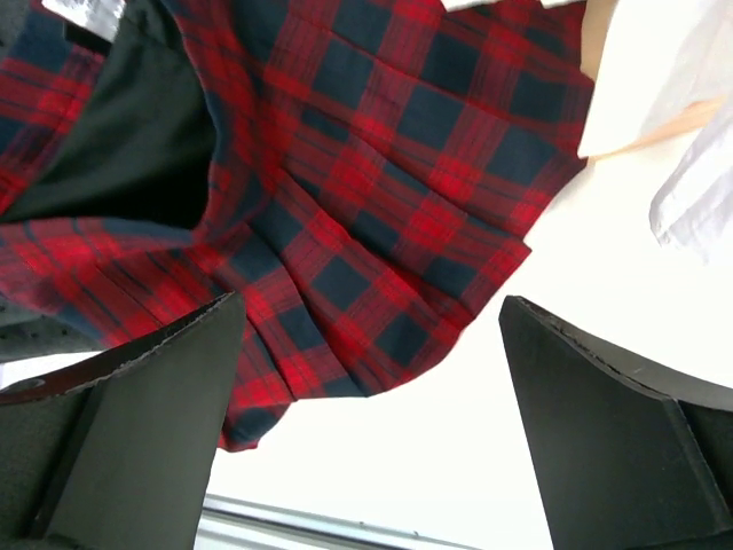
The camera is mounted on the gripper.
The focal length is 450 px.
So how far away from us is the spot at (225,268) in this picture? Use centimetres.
Roughly 34 centimetres from the viewpoint.
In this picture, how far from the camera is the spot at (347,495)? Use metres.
About 0.44 metres.
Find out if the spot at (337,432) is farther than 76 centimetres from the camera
no
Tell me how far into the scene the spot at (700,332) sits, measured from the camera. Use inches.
14 inches, roughly.
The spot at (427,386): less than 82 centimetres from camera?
yes
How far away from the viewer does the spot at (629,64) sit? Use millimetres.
181 millimetres or so.
